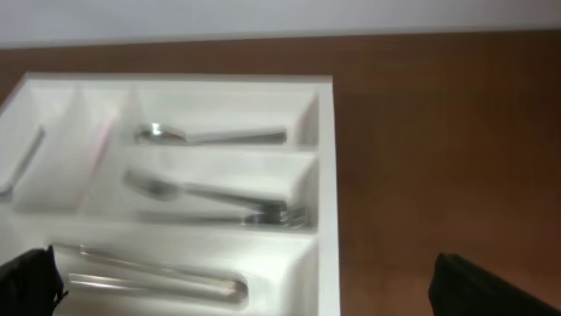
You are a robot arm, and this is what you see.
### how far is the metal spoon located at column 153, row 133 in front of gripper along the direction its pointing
38.4 centimetres.

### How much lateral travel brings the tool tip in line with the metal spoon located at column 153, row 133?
11.4 centimetres left.

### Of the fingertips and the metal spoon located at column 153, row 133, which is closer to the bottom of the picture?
The fingertips.

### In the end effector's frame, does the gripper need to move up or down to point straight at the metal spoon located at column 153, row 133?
Down.

